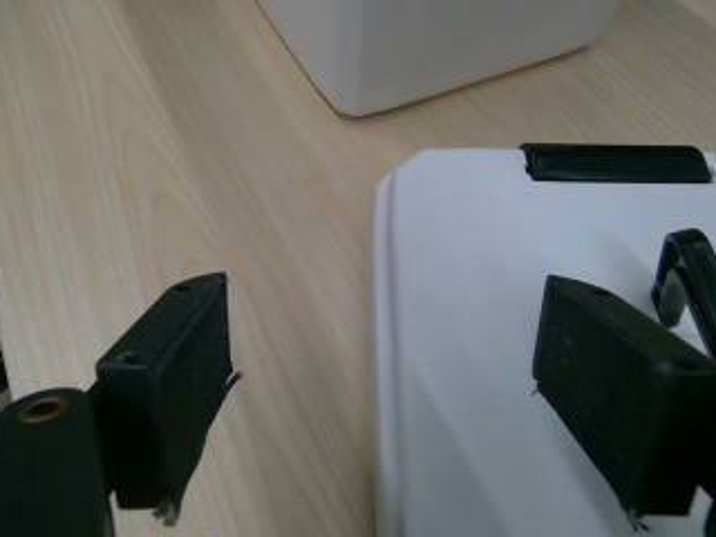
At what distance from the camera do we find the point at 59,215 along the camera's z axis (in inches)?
7.66

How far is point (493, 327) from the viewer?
0.151m

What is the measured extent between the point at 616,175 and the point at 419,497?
0.135 metres

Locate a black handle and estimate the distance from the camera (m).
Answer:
[712,303], 0.115 m

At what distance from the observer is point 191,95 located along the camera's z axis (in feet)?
0.766

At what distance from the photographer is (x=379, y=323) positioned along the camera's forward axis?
16.1 cm

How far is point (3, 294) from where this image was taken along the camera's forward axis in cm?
17.6

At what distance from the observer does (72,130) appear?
218 millimetres

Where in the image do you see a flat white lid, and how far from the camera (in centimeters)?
(535, 256), 16.5 centimeters

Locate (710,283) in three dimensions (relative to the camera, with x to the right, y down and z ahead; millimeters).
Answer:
(82, 3, 117)

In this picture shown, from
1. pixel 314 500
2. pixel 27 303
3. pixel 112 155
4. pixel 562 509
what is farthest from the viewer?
pixel 112 155

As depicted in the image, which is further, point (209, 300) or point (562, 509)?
point (562, 509)

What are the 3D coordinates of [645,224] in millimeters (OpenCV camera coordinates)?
(100, -15, 173)

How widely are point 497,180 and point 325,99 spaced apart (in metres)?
0.101

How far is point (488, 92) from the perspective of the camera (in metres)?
0.246

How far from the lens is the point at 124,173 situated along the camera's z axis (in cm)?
20.7

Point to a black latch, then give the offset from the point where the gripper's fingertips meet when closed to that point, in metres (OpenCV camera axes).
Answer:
(614,164), offset (0.092, -0.045, 0.072)

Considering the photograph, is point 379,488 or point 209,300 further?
point 379,488

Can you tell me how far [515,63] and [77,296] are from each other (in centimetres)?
22.5

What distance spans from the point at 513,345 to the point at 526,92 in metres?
0.154
